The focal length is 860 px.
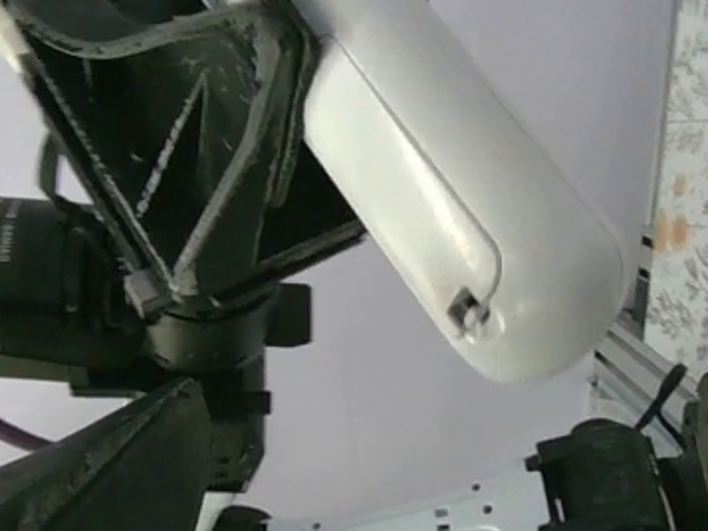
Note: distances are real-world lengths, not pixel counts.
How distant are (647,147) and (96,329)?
624mm

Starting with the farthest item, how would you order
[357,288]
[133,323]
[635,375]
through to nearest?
[357,288]
[635,375]
[133,323]

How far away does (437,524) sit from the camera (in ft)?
1.707

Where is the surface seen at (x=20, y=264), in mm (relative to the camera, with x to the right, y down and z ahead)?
(-111, 0, 303)

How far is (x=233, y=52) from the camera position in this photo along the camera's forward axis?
0.576 ft

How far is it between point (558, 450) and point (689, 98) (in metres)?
0.309

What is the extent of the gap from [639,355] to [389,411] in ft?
0.808

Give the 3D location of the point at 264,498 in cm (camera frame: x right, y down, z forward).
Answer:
(-8.4, 22.6, 83.9)

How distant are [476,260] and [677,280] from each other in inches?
22.48

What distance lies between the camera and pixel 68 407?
0.811 m

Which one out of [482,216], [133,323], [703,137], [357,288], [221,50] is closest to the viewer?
[482,216]

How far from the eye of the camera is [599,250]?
5.60 inches

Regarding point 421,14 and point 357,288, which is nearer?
point 421,14

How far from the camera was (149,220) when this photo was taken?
0.222 meters

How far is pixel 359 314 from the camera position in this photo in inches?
31.81

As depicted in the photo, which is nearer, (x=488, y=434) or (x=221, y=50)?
(x=221, y=50)

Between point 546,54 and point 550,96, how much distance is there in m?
0.037

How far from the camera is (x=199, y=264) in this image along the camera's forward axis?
210mm

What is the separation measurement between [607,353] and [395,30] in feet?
2.328

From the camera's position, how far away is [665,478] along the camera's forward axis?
522 mm

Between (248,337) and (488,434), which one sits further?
(488,434)

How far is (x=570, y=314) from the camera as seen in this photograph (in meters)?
0.142

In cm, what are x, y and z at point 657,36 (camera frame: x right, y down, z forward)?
(28.2, -21.3, 77.4)
